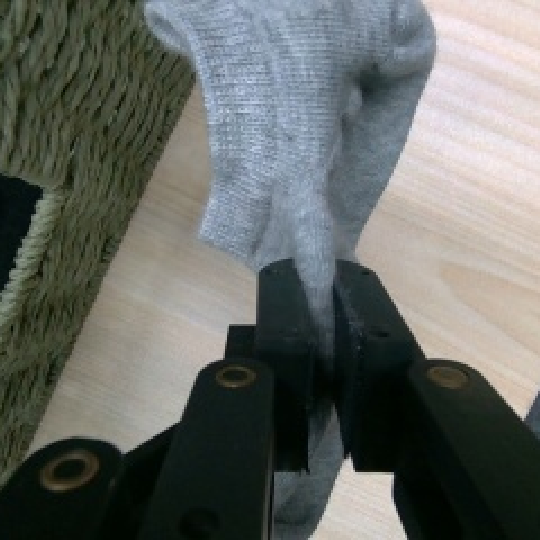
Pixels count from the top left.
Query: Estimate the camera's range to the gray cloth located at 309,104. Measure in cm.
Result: Roughly 12.0 centimetres
